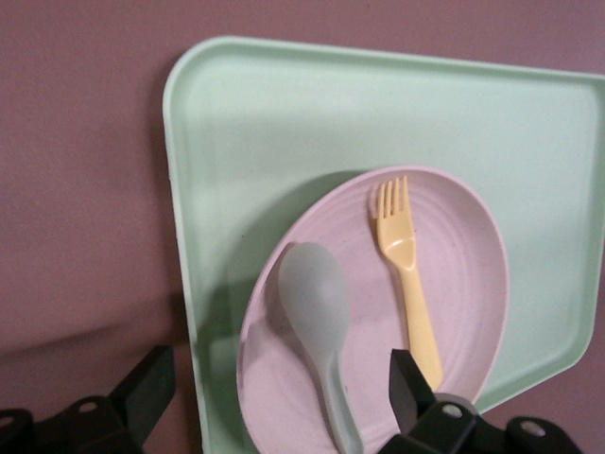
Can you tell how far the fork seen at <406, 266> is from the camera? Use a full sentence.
The range from the camera to the fork seen at <406, 266> is 22.9 cm.
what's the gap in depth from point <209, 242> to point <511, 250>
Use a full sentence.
Compared with point <209, 242>, point <511, 250> is farther from the lens by 11.6 cm.
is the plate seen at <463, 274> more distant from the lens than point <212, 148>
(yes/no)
yes
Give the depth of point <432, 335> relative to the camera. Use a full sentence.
Relative to the camera, point <432, 335> sits at a depth of 25.0 cm.
